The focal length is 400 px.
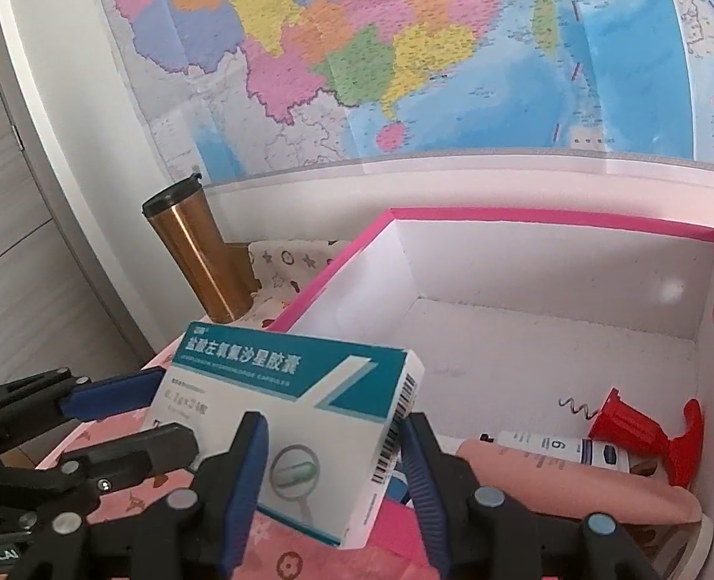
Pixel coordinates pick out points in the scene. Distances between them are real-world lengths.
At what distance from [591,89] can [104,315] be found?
4.944 ft

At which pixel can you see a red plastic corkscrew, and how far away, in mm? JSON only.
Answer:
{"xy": [648, 432], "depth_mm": 183}

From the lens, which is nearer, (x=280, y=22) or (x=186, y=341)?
(x=186, y=341)

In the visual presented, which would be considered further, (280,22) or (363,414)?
(280,22)

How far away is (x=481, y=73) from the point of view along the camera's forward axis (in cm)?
27.3

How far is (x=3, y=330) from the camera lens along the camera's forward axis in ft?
3.017

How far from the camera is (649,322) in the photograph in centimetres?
26.2

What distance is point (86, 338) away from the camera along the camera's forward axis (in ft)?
3.870

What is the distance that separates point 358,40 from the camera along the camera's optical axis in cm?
31.4

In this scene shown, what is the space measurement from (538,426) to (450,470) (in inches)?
7.84

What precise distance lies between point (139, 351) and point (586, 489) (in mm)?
1544

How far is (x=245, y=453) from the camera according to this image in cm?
8.9

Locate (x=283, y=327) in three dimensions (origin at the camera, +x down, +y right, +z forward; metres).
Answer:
(0.026, -0.051, 0.270)

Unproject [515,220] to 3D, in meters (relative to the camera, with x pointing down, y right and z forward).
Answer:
(-0.057, 0.126, 0.293)

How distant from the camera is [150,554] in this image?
2.04 inches

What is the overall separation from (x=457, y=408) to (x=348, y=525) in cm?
20.1

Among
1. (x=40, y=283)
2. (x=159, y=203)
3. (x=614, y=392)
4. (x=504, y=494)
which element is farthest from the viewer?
(x=40, y=283)

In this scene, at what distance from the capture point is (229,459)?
8.6cm
